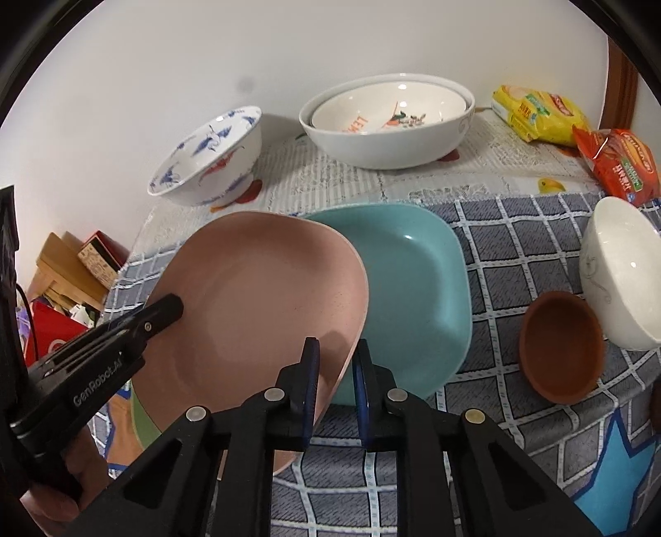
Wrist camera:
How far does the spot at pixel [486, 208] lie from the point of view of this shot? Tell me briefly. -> Approximately 190 millimetres.
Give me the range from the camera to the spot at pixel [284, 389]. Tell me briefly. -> The depth is 82 millimetres.
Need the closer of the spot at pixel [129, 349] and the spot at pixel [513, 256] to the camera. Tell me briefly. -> It looks like the spot at pixel [129, 349] is nearer.
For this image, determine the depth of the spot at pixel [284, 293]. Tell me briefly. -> The camera is 154 millimetres from the spot at pixel [284, 293].
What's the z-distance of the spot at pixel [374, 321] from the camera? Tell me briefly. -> Depth: 176 millimetres.
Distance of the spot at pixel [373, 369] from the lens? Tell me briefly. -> The spot at pixel [373, 369] sits about 92 millimetres away.
